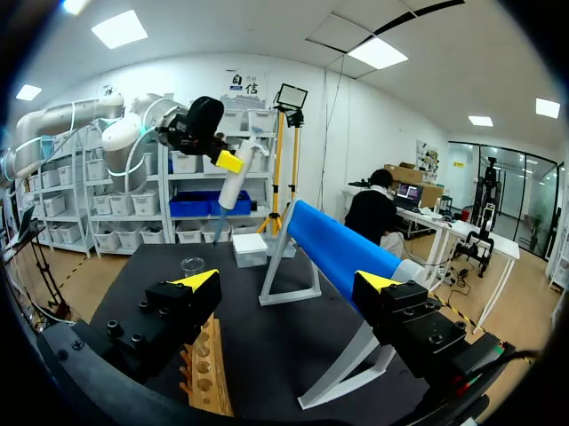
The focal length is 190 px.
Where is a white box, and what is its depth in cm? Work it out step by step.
Location: (250, 248)
Edge pixels: (233, 252), (267, 248)
Size in pixels = √((267 - 233)² + (252 - 248)²) = 34 px
Real size ≈ 10.9 cm
Depth = focal length × real size / size in pixels = 190 × 10.9 / 34 = 60.9 cm
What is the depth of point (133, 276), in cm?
41.8
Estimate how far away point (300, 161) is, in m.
2.53
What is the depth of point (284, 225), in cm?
38.5
